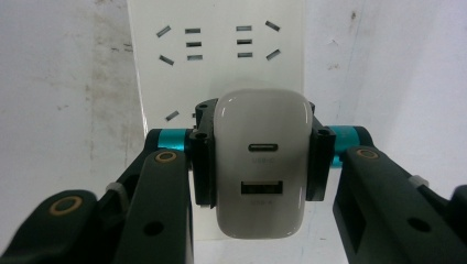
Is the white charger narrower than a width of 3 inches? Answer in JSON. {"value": true}
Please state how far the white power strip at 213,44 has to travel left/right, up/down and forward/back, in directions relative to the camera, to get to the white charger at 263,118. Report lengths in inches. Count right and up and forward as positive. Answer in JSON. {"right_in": 0.8, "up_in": -1.5, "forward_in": -1.3}
